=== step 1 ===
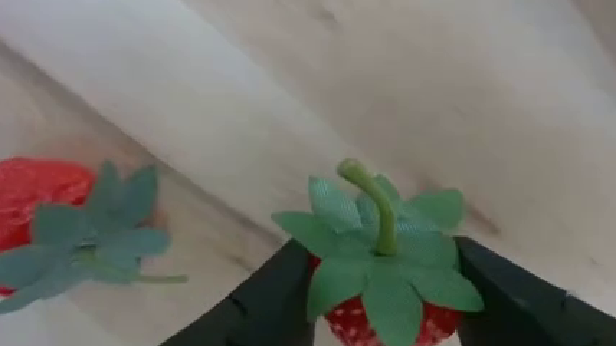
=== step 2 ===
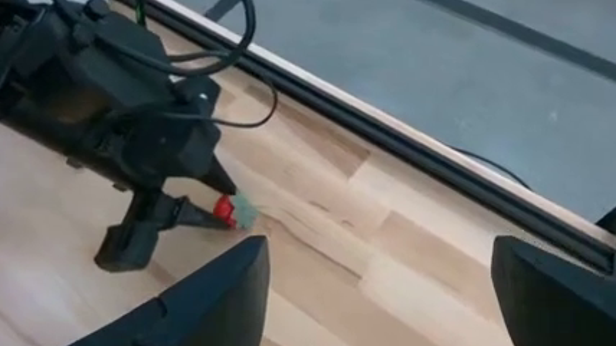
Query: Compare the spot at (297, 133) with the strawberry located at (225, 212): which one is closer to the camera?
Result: the strawberry located at (225, 212)
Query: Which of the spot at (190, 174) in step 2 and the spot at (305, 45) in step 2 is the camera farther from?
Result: the spot at (305, 45) in step 2
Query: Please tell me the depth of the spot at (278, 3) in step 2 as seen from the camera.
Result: 1958 mm
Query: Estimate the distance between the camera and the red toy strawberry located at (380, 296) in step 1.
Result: 88 mm
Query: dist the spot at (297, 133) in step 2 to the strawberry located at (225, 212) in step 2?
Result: 128 mm
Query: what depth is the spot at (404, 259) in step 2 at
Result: 441 mm
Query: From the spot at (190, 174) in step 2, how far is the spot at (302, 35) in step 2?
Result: 1579 mm
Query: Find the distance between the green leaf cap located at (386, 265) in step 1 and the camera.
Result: 93 mm
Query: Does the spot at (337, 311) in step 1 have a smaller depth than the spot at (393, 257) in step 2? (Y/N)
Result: Y
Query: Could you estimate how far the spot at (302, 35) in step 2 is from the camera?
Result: 1843 mm
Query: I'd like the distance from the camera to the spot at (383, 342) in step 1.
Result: 86 mm
